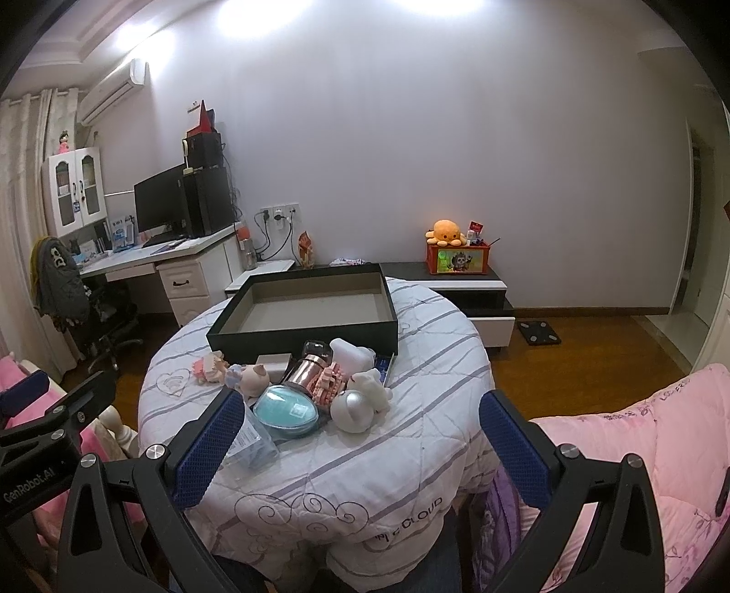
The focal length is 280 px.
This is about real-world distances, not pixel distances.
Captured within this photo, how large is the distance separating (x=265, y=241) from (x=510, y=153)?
1577mm

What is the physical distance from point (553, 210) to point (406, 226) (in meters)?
0.974

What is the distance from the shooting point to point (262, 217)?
1570 mm

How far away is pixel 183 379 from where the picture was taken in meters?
0.361

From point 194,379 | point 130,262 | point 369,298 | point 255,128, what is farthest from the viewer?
point 255,128

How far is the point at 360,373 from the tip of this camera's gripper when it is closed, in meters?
0.175

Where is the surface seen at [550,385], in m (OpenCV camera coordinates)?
(0.969, 0.367, 1.159)

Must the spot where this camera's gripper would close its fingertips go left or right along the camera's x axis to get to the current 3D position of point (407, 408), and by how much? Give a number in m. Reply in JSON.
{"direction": "right", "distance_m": 0.053}

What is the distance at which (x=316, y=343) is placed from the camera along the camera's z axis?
0.365m

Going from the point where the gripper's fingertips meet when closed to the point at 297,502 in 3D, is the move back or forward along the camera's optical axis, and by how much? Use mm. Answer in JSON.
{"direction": "forward", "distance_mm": 81}

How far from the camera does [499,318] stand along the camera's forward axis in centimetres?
130.3

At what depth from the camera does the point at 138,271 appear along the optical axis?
3.935ft

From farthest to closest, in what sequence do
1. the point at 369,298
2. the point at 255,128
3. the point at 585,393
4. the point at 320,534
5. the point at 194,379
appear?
the point at 255,128 > the point at 585,393 > the point at 369,298 > the point at 194,379 > the point at 320,534

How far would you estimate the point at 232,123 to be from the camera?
1.286 meters

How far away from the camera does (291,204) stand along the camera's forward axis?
1.531 meters

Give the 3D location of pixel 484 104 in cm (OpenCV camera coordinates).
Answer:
(70.0, -116.5, 113.8)

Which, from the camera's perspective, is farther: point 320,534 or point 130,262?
point 130,262

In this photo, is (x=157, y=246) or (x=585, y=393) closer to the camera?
(x=585, y=393)

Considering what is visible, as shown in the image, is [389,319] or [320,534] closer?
[320,534]

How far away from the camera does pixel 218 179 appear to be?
1.312 meters

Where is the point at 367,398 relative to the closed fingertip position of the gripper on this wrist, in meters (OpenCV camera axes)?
(0.007, 0.052, 0.153)

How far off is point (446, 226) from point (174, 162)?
1793mm

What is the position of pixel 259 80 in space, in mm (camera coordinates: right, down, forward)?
(-584, -1363, 1147)

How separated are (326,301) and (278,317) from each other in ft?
0.336

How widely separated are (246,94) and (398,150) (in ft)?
3.222

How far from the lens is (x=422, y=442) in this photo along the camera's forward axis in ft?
0.854

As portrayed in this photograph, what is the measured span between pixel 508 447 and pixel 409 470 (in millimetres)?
187
